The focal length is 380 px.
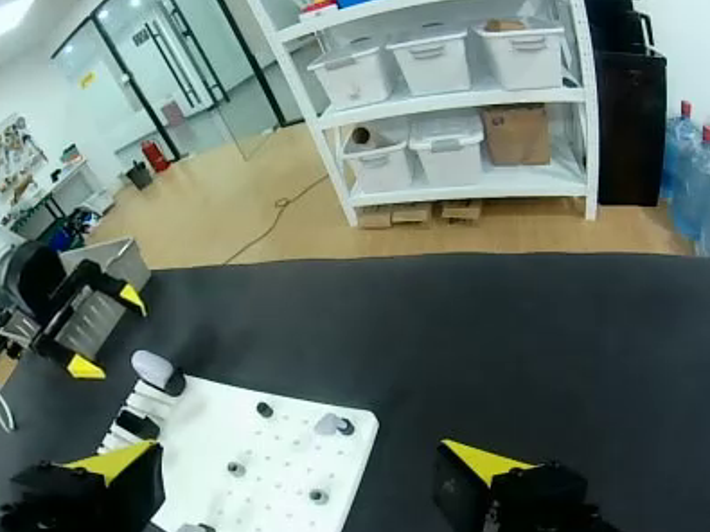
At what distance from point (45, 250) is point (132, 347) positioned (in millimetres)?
202

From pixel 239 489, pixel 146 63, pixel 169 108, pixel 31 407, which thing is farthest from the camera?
pixel 169 108

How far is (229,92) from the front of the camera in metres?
3.39

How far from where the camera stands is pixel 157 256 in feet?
7.93

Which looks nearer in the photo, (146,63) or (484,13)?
(484,13)

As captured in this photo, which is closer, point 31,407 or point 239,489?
point 239,489

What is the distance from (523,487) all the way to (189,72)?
4.35 metres

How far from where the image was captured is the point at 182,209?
287.5 cm

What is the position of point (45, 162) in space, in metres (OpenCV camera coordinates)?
(-3.464, -1.350, 3.193)

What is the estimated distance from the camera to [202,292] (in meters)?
0.50

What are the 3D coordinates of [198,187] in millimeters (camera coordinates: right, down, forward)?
(-1361, -726, 3132)

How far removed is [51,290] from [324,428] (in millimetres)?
347

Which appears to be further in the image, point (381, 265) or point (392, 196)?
point (392, 196)

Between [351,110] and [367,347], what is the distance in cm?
132.1

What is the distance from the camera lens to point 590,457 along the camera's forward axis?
208 mm

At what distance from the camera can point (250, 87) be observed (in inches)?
133.14

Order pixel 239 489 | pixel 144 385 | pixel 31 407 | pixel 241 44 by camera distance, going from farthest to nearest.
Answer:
1. pixel 241 44
2. pixel 31 407
3. pixel 144 385
4. pixel 239 489

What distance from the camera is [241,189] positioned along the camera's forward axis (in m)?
2.74

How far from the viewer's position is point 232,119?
139.62 inches

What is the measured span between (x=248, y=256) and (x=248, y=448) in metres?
1.80

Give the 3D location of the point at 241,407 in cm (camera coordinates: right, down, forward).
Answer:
(-10.4, 13.0, 32.4)

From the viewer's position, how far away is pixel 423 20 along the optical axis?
59.76 inches

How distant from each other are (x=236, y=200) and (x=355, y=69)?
5.125 ft
